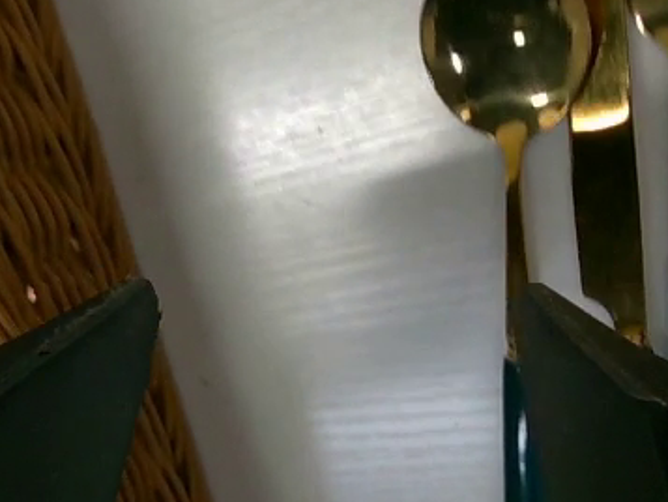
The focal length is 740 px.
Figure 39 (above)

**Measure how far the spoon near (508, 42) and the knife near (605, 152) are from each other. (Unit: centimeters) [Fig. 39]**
3.6

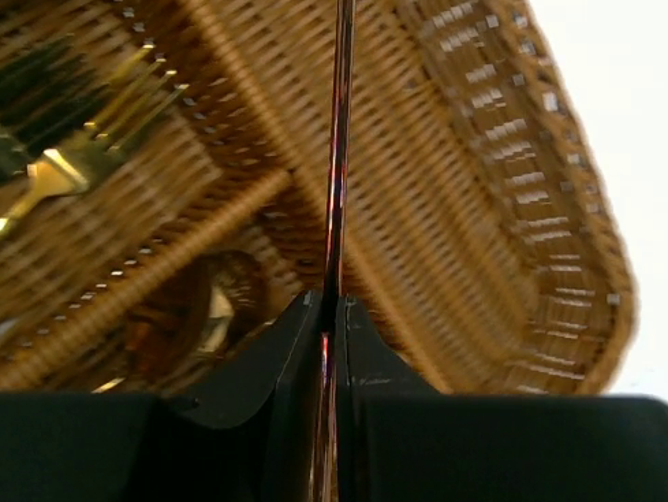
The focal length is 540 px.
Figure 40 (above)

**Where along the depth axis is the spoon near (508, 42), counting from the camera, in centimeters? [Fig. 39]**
16.2

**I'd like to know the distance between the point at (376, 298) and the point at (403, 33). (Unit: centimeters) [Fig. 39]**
7.3

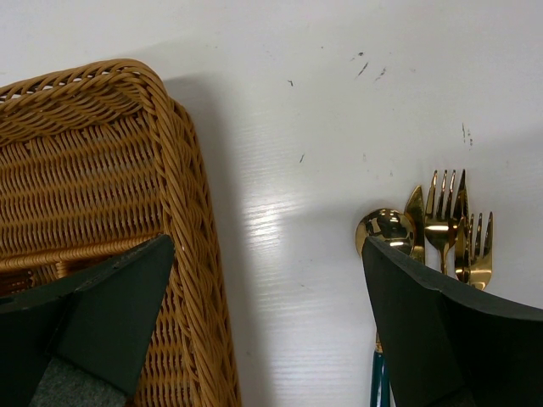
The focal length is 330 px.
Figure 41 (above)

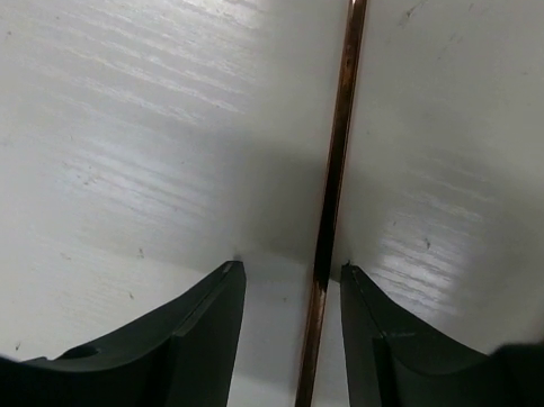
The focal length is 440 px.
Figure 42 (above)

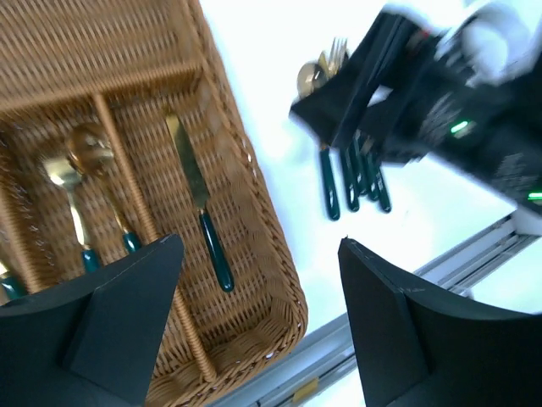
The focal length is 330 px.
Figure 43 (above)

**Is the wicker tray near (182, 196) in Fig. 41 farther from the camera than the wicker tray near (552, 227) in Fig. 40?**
nope

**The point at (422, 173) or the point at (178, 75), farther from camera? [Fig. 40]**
point at (422, 173)

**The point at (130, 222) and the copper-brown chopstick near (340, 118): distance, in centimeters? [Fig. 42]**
7.5

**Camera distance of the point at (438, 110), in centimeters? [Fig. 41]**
23.6

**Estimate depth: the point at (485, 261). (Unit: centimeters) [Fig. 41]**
22.3

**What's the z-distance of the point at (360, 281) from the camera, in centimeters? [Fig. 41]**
24.6

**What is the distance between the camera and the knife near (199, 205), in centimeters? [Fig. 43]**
32.5

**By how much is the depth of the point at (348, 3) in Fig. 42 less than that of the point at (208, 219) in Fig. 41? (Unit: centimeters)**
14.0

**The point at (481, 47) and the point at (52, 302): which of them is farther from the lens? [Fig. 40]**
point at (481, 47)

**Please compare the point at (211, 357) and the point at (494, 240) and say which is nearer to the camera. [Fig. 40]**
point at (211, 357)

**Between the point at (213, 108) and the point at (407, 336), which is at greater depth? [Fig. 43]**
point at (213, 108)

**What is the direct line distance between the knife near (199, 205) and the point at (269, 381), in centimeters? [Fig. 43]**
20.9

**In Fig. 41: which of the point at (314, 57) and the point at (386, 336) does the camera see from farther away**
point at (314, 57)

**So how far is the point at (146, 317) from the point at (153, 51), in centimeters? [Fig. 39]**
9.9

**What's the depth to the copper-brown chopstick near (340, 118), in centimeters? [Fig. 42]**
12.8

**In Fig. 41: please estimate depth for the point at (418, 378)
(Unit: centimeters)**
8.9

